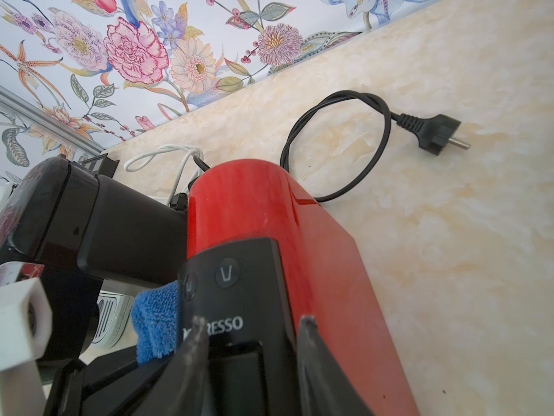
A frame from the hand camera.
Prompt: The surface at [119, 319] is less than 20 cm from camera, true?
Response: no

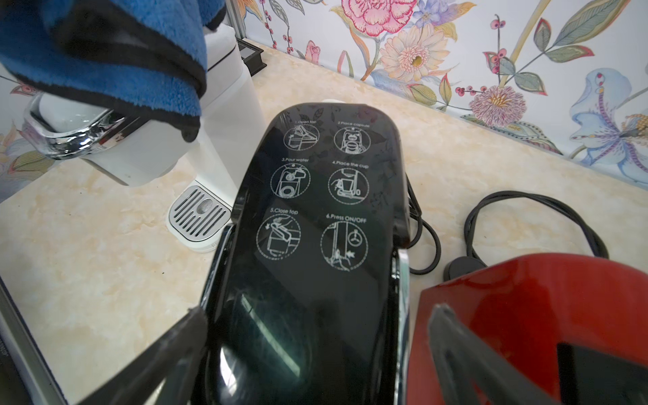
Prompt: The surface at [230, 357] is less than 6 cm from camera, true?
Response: no

